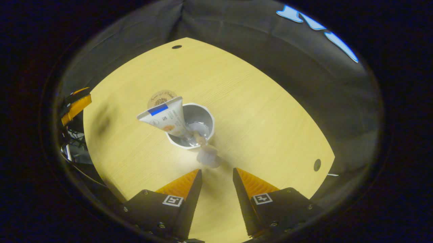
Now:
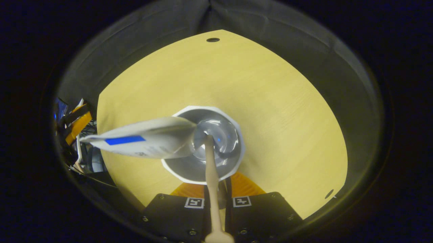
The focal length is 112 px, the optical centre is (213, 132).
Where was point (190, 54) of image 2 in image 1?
[157, 59]
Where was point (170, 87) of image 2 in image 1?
[142, 82]
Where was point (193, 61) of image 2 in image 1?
[159, 63]
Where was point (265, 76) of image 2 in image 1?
[210, 67]
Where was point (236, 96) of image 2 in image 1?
[187, 81]
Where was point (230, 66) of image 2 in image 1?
[185, 64]
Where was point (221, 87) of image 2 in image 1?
[177, 77]
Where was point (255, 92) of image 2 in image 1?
[202, 77]
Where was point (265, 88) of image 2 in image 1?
[209, 74]
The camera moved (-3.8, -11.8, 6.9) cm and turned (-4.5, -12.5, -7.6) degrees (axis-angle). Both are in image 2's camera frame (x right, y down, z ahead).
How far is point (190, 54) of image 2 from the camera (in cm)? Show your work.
In image 1: (157, 59)
Lens distortion: too large to triangulate
Depth: about 27.5 cm
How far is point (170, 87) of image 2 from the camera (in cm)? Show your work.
In image 1: (142, 82)
Lens distortion: too large to triangulate
Depth: about 25.2 cm
